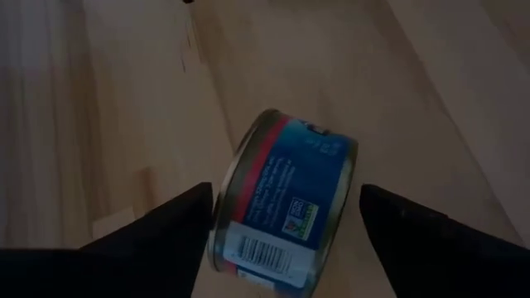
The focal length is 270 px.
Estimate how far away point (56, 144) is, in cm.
25.0
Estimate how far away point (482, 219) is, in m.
0.15
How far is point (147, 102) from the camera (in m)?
0.23
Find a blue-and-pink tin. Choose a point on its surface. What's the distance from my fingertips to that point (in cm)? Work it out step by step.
Where the fingertips would meet: at (291, 198), depth ≈ 11.0 cm
Blue-and-pink tin: at (281, 206), depth ≈ 9.9 cm
Ahead = object depth − fingertip depth = 9.9 − 11.0 = -1.1 cm
Right of the fingertips ≈ -0.5 cm
Down from the fingertips ≈ 0.1 cm
Total distance = √(ahead² + right² + down²) = √((-1.1)² + (-0.5)² + 0.1²) = 1.2 cm
